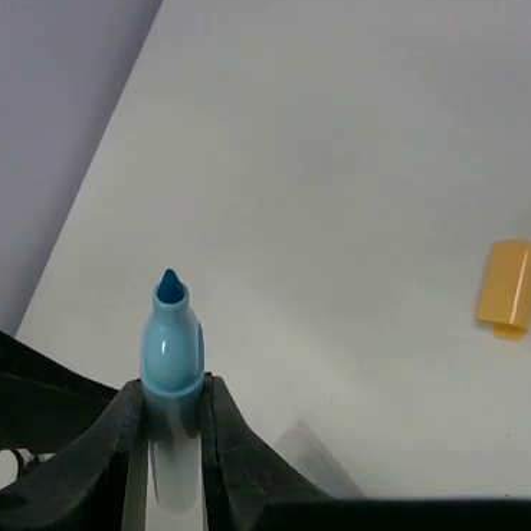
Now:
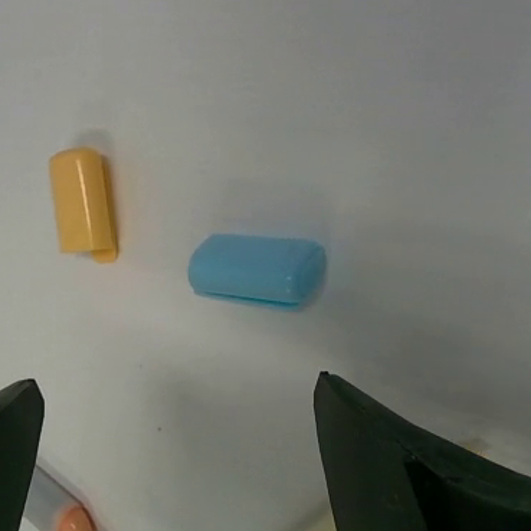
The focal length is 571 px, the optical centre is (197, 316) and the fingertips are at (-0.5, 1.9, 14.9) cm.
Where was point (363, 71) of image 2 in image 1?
out of view
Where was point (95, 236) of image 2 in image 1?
[518, 315]
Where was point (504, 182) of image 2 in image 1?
out of view
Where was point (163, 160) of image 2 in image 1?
out of view
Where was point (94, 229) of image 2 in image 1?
[519, 309]
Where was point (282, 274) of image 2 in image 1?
out of view
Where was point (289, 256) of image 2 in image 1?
out of view
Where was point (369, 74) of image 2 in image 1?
out of view
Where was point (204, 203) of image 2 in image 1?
out of view
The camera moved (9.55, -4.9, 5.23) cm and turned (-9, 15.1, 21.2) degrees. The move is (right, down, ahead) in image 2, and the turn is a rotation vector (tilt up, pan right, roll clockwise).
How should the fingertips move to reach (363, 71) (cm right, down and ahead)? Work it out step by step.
Match in image 1: out of view, so can't triangulate
Estimated depth ≈ 16.5 cm
Right of the camera = (x - centre x) · depth / focal length = (363 - 197) · 16.5 / 571 = 4.8 cm
Down from the camera = (y - centre y) · depth / focal length = (71 - 316) · 16.5 / 571 = -7.1 cm
Offset = (right, down, depth) - fingertips = (4.8, -7.1, 16.5) - (-0.5, 1.9, 14.9) = (5.3, -9.0, 1.6) cm
Is that point where the fingertips would close? no
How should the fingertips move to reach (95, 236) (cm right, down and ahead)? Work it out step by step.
Match in image 1: (518, 315)
Lens distortion: small
With the camera's turn undone = (518, 315) rotated by (9, -15.1, -21.2) degrees = (315, 149)
Disparity in x = 315 - 95 = 220 px
Pixels from centre = 315 - 197 = 118 px
Depth = (focal length · move right - pixels from centre · move ahead) / disparity = (571 · 9.55 - 118 · 5.23) / 220 = (5453.05 - 617.14) / 220 = 4835.91 / 220 = 22.0 cm
Right of the camera = (x - centre x) · depth / focal length = (95 - 197) · 22.0 / 571 = -3.9 cm
Down from the camera = (y - centre y) · depth / focal length = (236 - 316) · 22.0 / 571 = -3.1 cm
Offset = (right, down, depth) - fingertips = (-3.9, -3.1, 22.0) - (-0.5, 1.9, 14.9) = (-3.4, -5.0, 7.1) cm
Is that point where the fingertips would close? no
